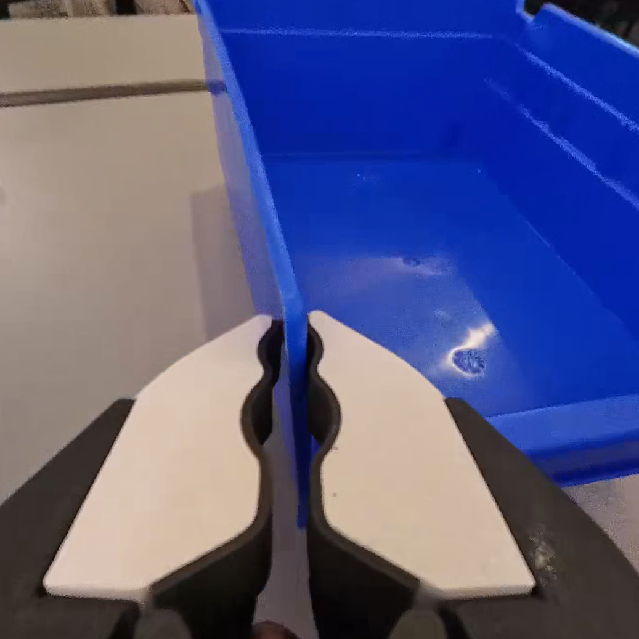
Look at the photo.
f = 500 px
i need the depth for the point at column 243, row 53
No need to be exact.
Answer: about 31 centimeters
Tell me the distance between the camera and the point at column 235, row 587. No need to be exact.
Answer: about 7 centimeters
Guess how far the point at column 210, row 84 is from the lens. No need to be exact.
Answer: about 27 centimeters
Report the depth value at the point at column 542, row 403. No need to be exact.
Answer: about 22 centimeters
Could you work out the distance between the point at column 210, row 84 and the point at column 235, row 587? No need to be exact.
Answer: about 27 centimeters
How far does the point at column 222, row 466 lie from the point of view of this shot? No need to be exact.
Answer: about 8 centimeters
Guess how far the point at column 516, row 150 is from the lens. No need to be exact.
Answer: about 33 centimeters
